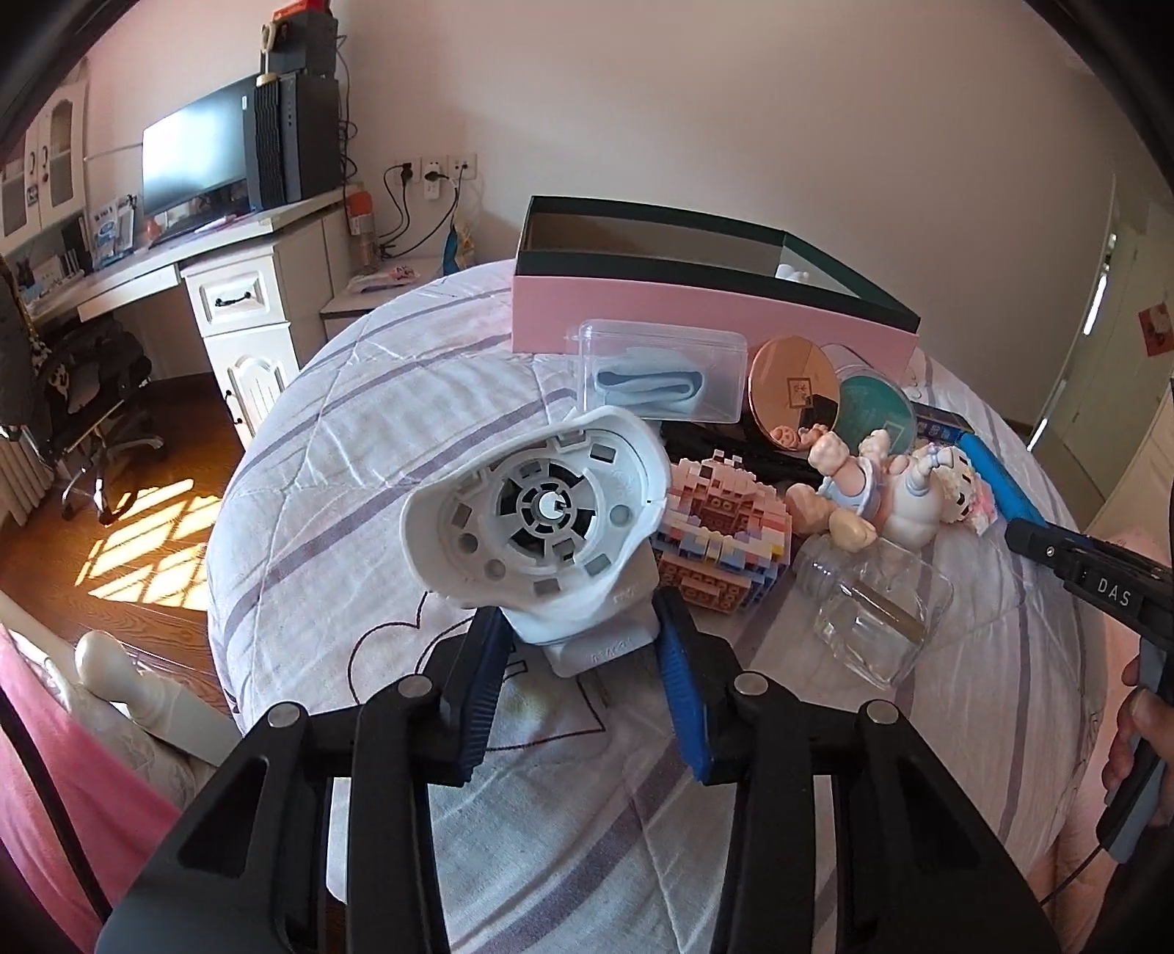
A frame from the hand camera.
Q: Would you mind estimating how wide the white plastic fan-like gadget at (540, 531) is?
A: 4 centimeters wide.
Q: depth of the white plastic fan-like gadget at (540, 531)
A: It's roughly 9 centimeters from the lens.
